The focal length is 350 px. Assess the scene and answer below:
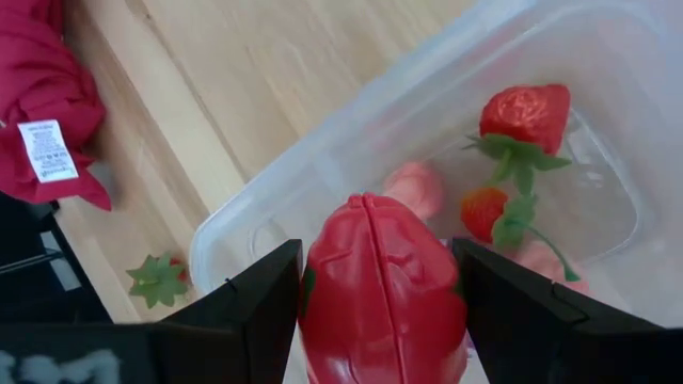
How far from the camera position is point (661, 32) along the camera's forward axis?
5.02 inches

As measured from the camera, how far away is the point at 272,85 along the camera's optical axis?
203 mm

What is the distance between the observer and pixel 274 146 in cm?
21.1

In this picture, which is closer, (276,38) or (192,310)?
(192,310)

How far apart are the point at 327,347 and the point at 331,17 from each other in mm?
163

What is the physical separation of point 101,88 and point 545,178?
0.31m

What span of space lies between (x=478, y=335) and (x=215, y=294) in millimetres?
65

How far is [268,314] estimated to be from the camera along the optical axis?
0.07 meters

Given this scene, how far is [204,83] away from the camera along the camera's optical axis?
22.5cm

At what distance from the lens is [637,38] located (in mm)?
130

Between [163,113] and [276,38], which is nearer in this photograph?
[276,38]

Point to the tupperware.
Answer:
[319,160]

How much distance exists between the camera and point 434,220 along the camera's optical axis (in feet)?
0.58

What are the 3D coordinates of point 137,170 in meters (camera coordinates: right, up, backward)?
(-0.162, 0.019, -0.270)

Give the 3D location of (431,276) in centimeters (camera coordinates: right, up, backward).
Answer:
(2.1, -2.0, -8.1)

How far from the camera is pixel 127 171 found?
275mm

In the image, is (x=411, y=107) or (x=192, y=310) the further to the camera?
(x=411, y=107)

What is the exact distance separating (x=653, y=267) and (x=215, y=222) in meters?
0.18
